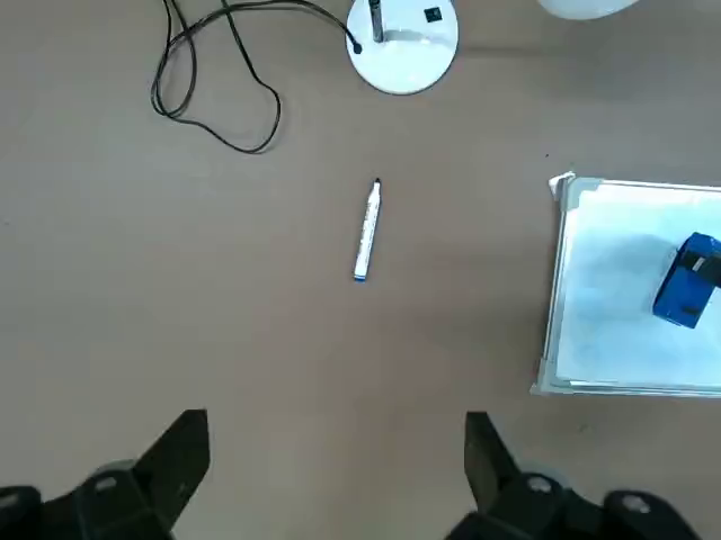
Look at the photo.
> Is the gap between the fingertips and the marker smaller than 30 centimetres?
No.
